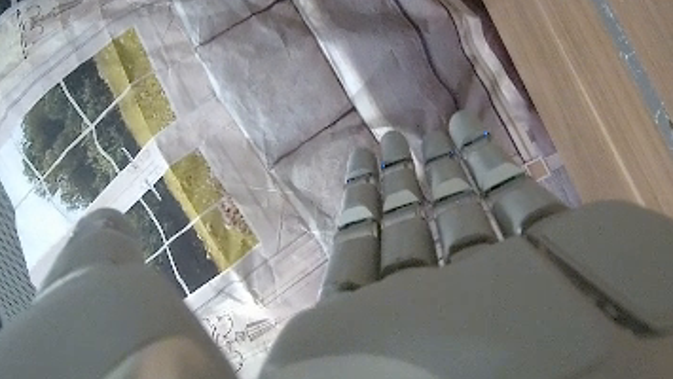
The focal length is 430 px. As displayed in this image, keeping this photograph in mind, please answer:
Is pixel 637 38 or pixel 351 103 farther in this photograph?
pixel 351 103

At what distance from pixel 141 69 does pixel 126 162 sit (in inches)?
4.73

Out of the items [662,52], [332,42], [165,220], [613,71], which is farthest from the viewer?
[165,220]

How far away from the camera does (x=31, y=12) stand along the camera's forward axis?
2.223 feet

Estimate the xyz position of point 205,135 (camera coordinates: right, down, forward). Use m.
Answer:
(-0.175, -0.068, 0.582)

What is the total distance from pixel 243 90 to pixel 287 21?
105 mm

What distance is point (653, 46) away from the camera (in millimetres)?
230

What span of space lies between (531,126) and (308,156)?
30.2 centimetres

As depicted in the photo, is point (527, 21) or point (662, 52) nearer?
point (662, 52)

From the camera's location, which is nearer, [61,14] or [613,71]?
[613,71]

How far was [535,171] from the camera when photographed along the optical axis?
0.543 metres

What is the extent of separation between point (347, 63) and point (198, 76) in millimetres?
202

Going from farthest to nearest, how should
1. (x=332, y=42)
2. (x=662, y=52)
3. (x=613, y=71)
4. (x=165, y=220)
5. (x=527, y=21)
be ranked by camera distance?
1. (x=165, y=220)
2. (x=332, y=42)
3. (x=527, y=21)
4. (x=613, y=71)
5. (x=662, y=52)

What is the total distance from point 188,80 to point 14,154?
0.313 m

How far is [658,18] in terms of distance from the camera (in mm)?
215

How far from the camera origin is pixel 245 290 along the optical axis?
0.604 metres

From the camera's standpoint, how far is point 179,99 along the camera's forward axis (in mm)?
576

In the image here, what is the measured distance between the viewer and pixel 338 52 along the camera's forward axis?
0.562 m

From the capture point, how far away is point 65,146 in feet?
2.088

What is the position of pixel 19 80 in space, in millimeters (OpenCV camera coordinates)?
(-458, -147, 640)

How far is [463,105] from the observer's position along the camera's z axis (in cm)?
56.6

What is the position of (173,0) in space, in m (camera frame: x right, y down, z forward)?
(-0.232, -0.249, 0.613)

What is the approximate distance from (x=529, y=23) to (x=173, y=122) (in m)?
0.447
